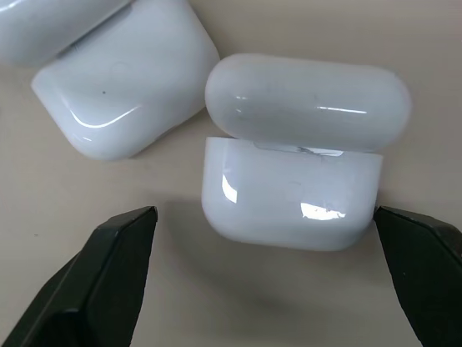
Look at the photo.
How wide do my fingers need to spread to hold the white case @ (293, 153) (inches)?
1.9 inches
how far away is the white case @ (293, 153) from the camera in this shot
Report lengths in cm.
8.4 centimeters
